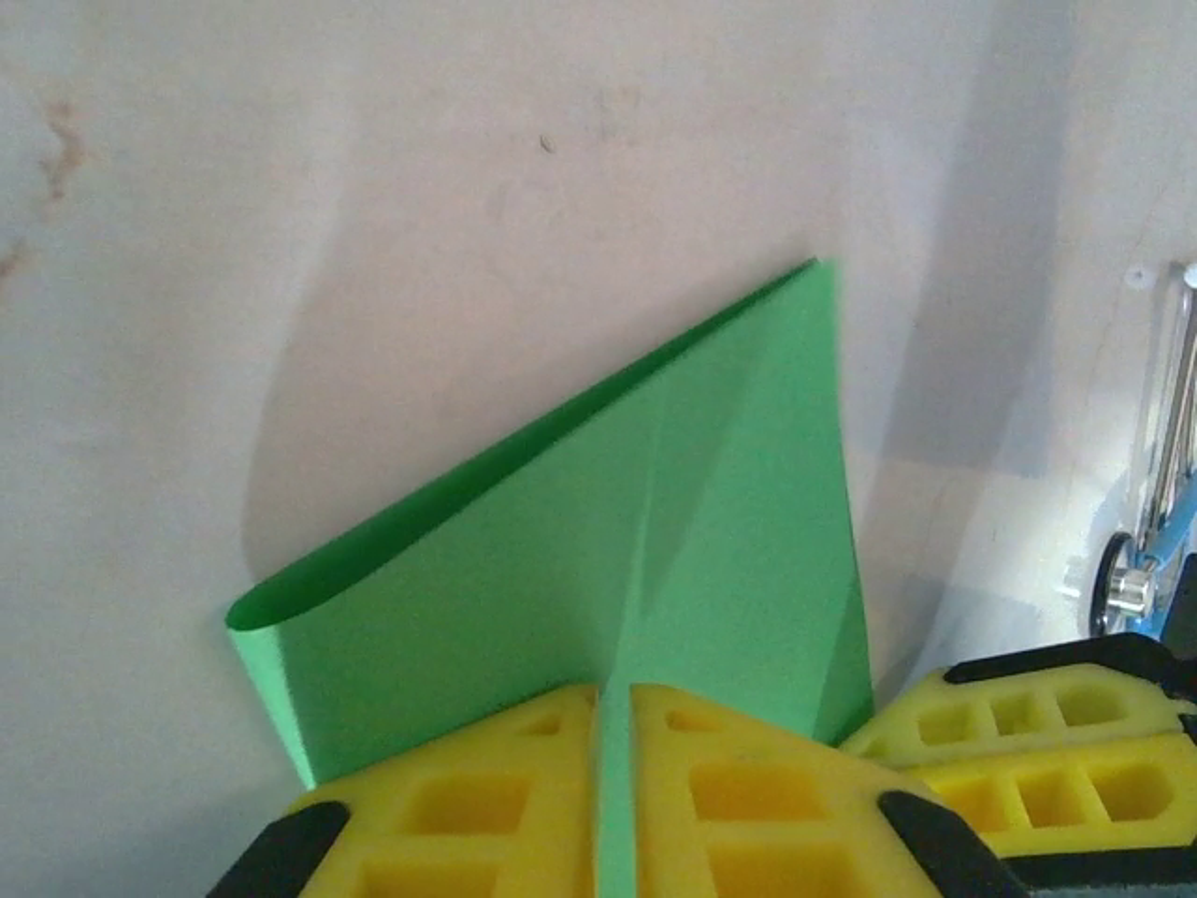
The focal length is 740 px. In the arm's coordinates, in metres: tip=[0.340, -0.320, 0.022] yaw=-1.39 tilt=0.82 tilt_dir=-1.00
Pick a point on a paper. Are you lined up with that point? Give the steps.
Paper: at (692, 506)
Where the gripper would land if it went straight down: (590, 711)
Offset right in the picture ≈ 0.018 m
Offset up in the picture ≈ 0.024 m
Picture right, in the arm's axes = (cos(yaw), sin(yaw)) = (cos(-1.39), sin(-1.39)) = (0.180, -0.984)
Picture up, in the arm's axes = (-sin(yaw), cos(yaw)) = (0.984, 0.180)
Move = offset right × picture right + offset up × picture up = 0.018 × (0.180, -0.984) + 0.024 × (0.984, 0.180) = (0.027, -0.013) m
Goal = tip + move = (0.340, -0.320) + (0.027, -0.013) = (0.367, -0.333) m
Distance to move = √(0.027² + (-0.013)²) = 0.030 m
Lined up (within 0.02 m)? 0.030 ≥ 0.02, so no
